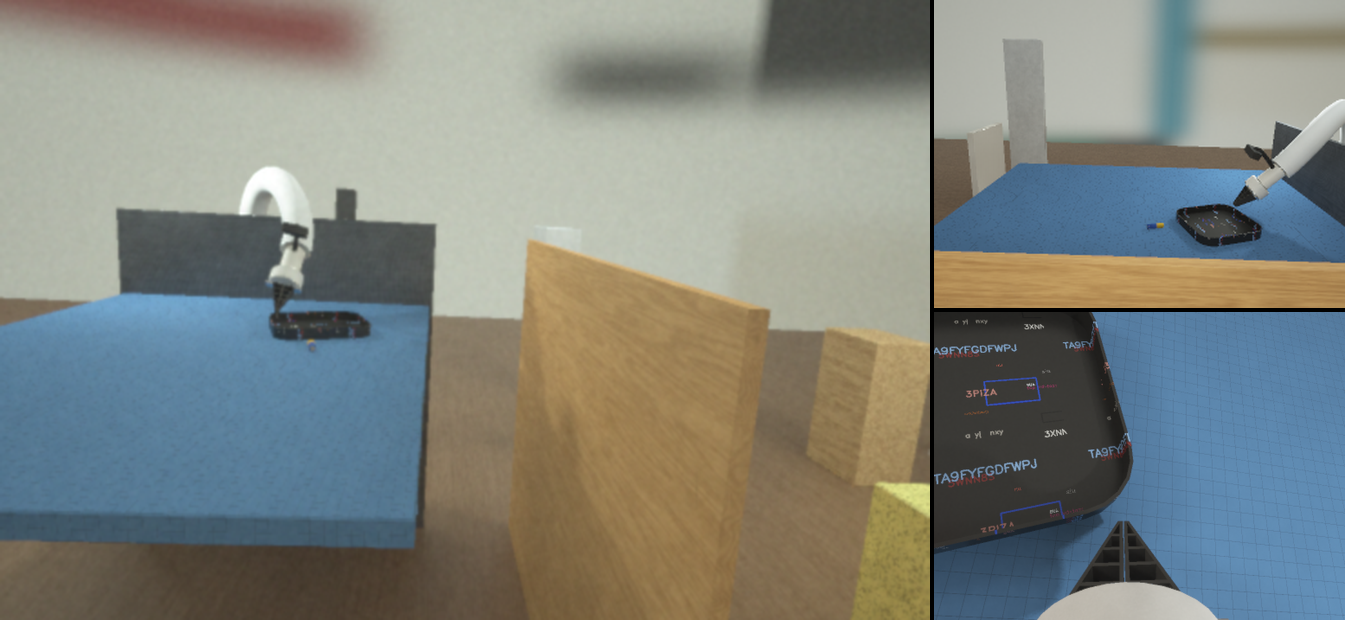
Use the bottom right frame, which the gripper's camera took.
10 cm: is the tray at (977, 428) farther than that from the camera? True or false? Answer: true
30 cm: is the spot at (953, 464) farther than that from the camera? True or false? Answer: false
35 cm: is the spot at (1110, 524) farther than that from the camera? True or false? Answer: false
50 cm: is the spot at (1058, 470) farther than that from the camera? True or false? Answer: false
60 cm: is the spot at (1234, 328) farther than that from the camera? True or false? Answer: false
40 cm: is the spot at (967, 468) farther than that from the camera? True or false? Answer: false
